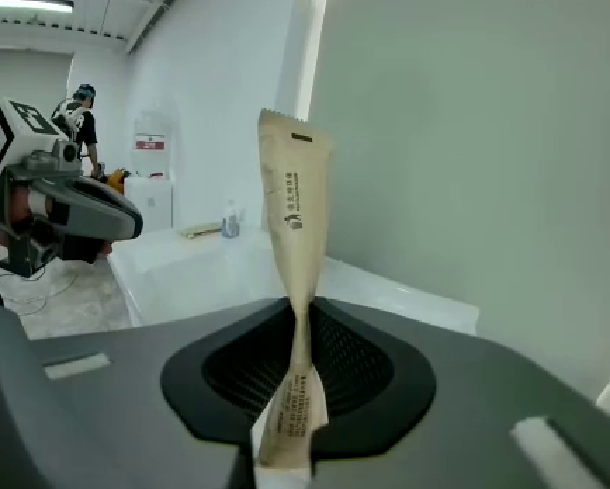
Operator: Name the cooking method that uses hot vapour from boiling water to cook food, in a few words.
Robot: Steaming
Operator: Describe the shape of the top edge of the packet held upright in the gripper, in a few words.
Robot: Zigzag, like small teeth
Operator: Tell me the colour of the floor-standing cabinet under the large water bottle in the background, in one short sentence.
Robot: The cabinet is white.
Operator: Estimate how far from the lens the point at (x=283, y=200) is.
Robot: approximately 10.7cm
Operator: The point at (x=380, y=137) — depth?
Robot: approximately 61.4cm
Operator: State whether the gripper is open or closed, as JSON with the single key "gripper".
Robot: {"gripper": "closed"}
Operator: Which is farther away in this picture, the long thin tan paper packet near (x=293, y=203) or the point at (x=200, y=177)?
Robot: the point at (x=200, y=177)
